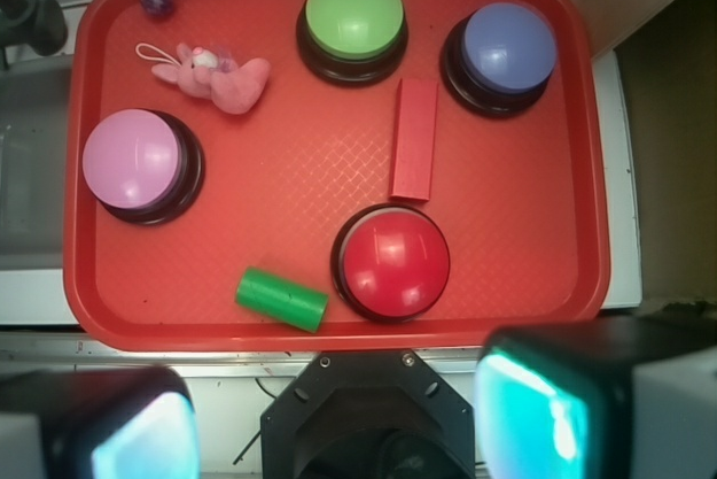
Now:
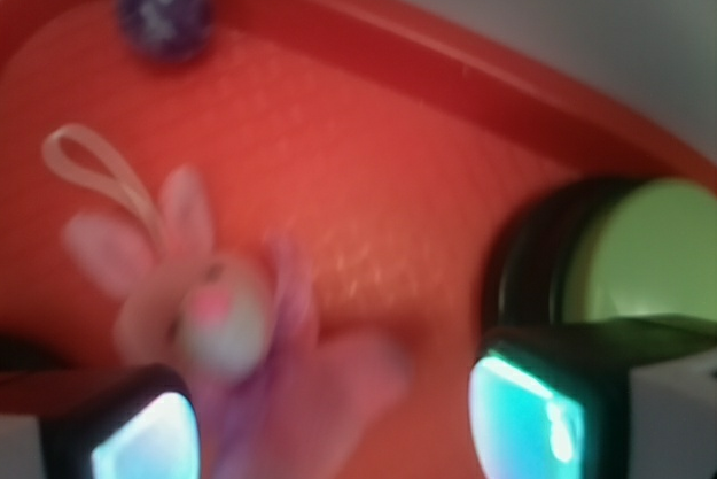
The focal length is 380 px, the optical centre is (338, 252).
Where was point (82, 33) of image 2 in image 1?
[129, 19]
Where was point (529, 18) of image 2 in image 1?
out of view
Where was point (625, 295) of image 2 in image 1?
[321, 13]
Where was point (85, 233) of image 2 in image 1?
[157, 75]
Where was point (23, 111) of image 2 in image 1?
[120, 50]
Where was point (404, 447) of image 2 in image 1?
[287, 107]
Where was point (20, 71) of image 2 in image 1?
[113, 38]
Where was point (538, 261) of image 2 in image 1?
[302, 21]
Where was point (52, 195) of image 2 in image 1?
[141, 71]
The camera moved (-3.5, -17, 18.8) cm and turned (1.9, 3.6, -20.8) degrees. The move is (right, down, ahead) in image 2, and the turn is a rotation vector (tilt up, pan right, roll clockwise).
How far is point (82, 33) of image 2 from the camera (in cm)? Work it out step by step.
Same point in image 1: (129, 19)
Lens distortion: too large to triangulate
Estimated depth ≈ 10.6 cm
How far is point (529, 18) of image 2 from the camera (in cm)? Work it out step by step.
Same point in image 1: out of view, so can't triangulate
Estimated depth ≈ 12.1 cm
